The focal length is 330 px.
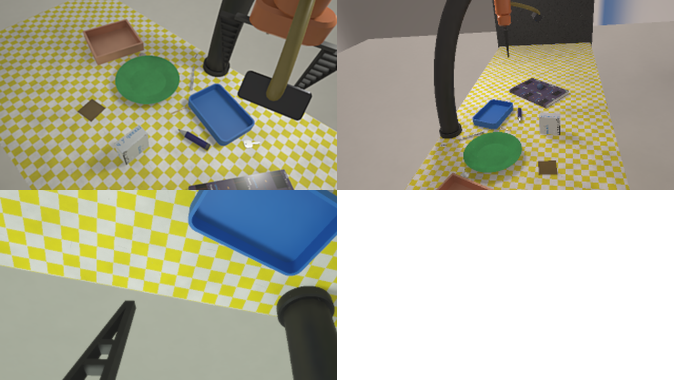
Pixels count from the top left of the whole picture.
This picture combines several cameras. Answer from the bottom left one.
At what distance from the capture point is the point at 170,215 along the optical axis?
0.42 m

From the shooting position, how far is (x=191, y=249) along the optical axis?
457 millimetres

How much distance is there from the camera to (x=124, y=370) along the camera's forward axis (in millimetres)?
2171

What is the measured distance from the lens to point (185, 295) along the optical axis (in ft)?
1.70

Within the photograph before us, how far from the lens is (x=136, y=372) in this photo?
2173 millimetres

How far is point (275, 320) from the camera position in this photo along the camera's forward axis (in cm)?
170.1

